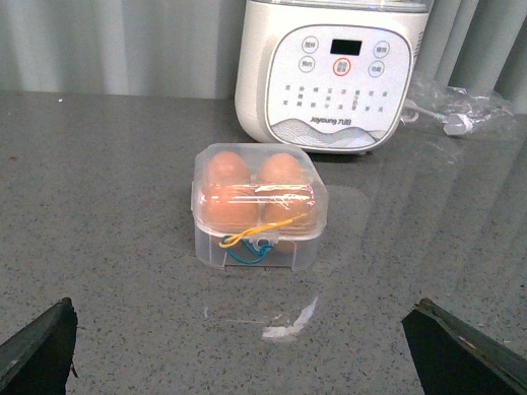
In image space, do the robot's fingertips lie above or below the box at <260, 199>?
Below
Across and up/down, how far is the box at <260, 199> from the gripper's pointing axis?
3.1 cm right; 5.6 cm down
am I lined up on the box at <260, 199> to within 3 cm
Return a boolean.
False
